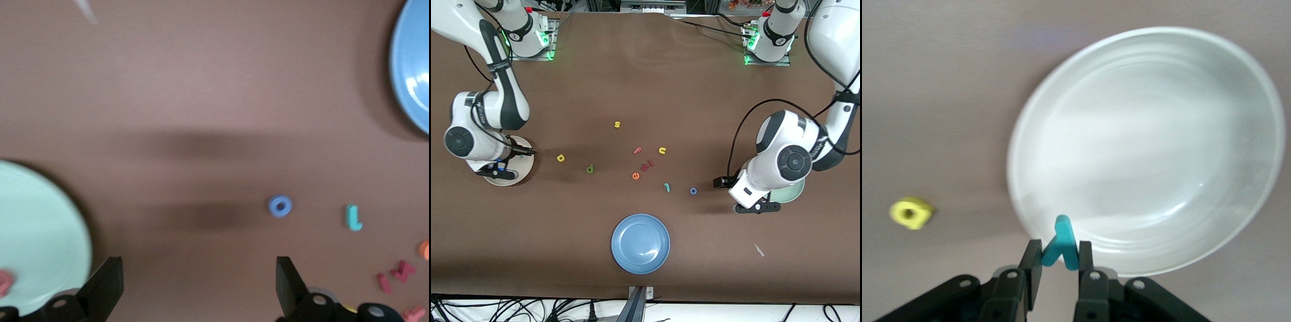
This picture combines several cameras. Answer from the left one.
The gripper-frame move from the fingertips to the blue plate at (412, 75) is 22 cm right, 15 cm up and 13 cm forward.
